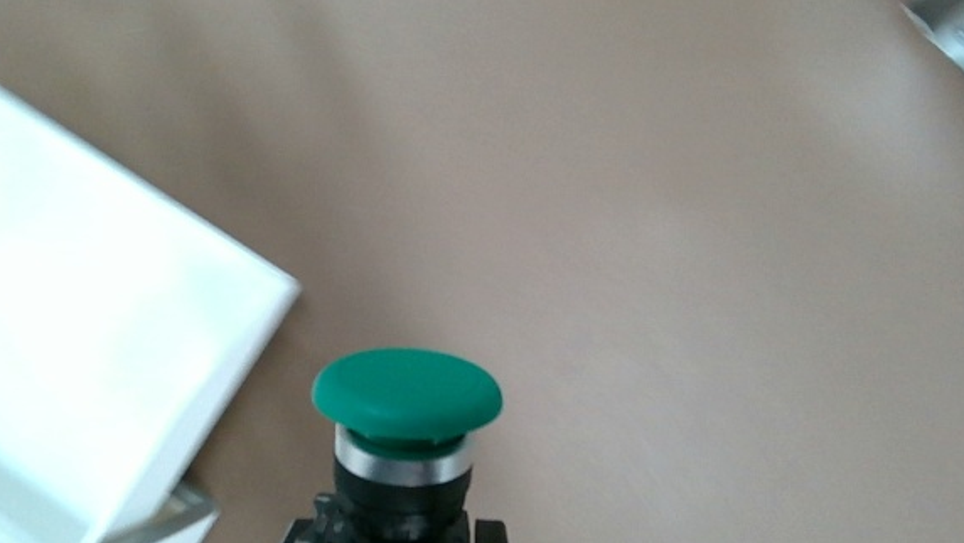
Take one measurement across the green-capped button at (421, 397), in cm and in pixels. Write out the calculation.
Actual size: about 3.9 cm
Edge pixels: (314, 397), (501, 397)
Size in pixels = 501 - 314 = 187 px
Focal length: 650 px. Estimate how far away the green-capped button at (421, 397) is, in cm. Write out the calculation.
Depth = focal length * actual size / size in pixels = 650 * 3.9 / 187 = 13.6 cm
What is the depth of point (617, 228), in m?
0.430
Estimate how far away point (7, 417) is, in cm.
38.9
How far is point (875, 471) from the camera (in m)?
0.406
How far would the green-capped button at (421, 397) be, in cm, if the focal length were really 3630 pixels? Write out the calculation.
Depth = focal length * actual size / size in pixels = 3630 * 3.9 / 187 = 75.7 cm
